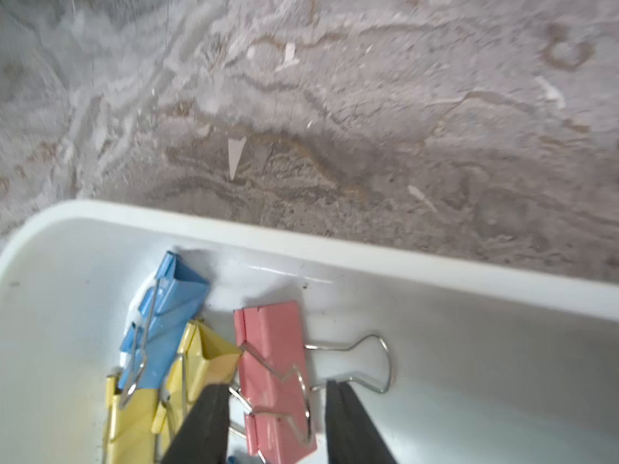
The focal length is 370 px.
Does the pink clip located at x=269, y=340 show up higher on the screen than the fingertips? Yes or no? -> yes
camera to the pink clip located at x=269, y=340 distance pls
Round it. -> 6 in
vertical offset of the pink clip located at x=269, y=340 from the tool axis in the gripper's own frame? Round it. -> down by 1 in
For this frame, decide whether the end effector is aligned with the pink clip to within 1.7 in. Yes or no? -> yes
